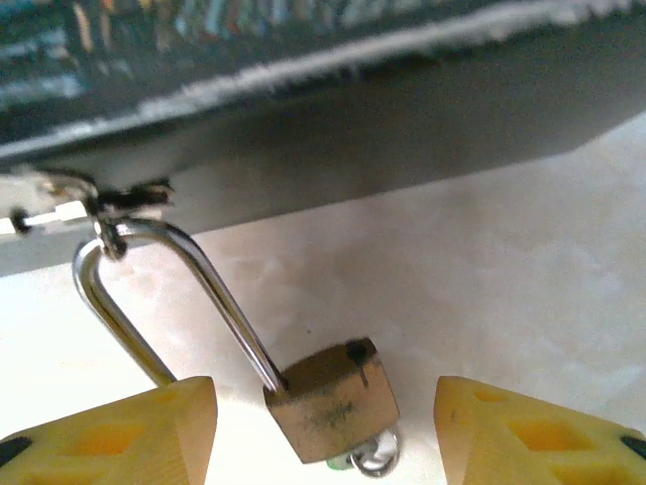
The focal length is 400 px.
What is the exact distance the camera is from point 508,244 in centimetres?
11.9

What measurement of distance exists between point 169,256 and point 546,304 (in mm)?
117

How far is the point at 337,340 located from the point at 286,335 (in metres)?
0.016

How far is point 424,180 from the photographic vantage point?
11.2 cm

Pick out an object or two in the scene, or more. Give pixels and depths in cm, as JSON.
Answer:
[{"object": "padlock", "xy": [332, 399], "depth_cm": 10.0}]

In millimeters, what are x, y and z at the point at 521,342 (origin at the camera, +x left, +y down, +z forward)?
(-59, 28, 117)

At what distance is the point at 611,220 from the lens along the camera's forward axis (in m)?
0.116

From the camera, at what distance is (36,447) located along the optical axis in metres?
0.062

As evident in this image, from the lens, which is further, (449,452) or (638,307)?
(638,307)

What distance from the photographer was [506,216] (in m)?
0.119

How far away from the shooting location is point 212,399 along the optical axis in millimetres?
90

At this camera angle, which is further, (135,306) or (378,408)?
(135,306)

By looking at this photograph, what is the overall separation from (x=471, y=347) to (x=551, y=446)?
0.150ft

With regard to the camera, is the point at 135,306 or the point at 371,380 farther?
the point at 135,306

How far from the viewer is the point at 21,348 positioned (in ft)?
0.426

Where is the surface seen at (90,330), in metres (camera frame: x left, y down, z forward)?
(0.076, 0.027, 0.128)

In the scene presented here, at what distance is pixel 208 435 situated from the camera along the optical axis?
0.087m

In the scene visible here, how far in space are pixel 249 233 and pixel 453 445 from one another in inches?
3.16
